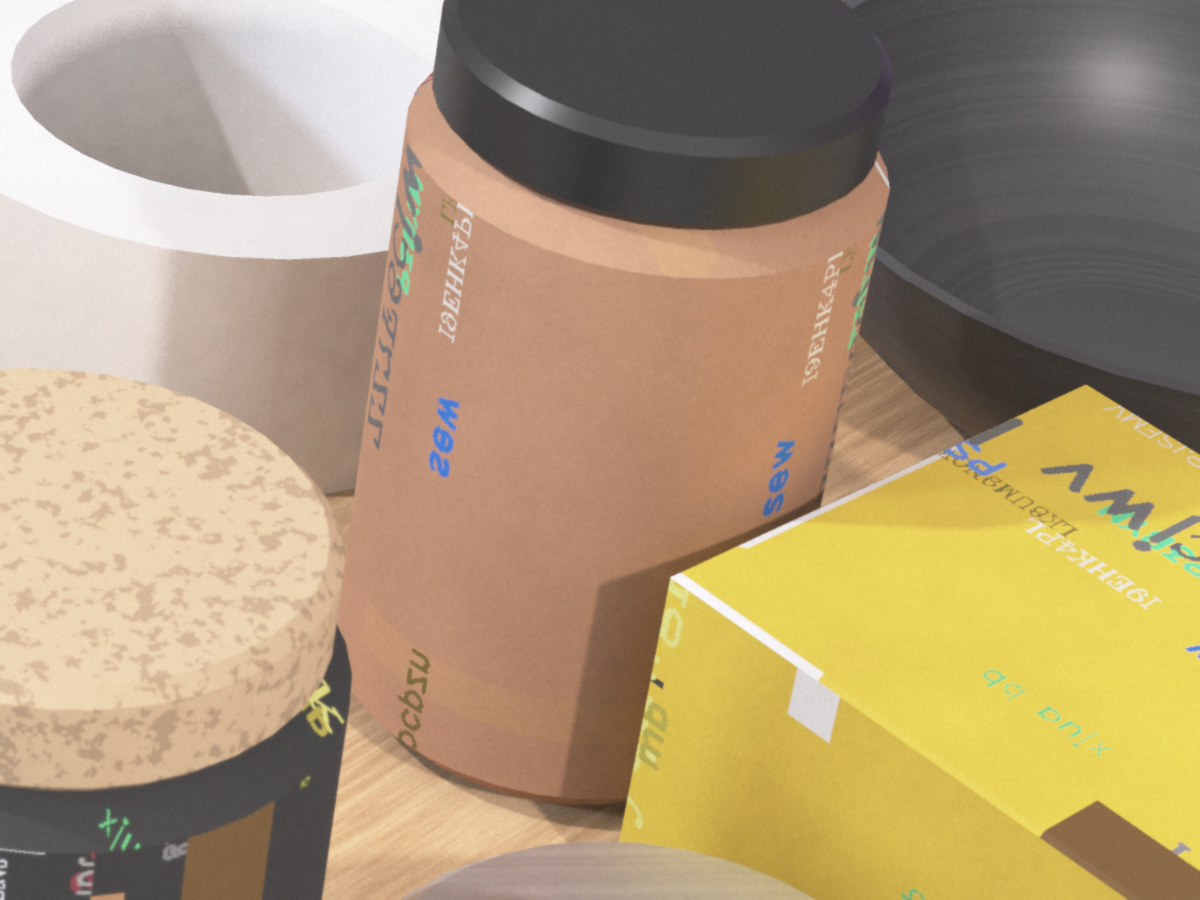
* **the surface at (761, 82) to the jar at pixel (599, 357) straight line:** 0.046 m
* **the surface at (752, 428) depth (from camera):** 0.574 m
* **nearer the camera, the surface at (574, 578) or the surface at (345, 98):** the surface at (574, 578)
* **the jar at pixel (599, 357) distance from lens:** 0.561 m
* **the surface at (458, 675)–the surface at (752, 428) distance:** 0.062 m
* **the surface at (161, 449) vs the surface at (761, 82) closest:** the surface at (161, 449)
